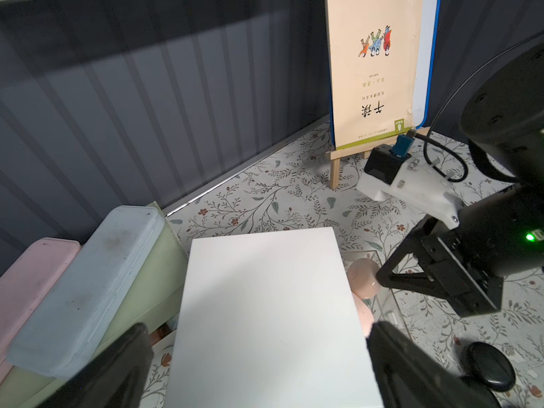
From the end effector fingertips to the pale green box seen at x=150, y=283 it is 0.246m.
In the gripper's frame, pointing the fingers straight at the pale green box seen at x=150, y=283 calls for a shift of 0.138m to the left and 0.130m down.
